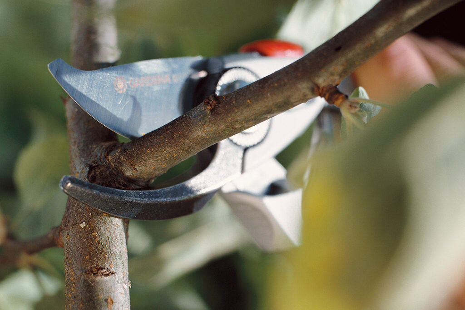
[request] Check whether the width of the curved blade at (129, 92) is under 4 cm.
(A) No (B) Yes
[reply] B
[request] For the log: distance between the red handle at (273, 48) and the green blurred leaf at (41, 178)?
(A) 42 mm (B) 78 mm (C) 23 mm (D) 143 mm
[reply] D
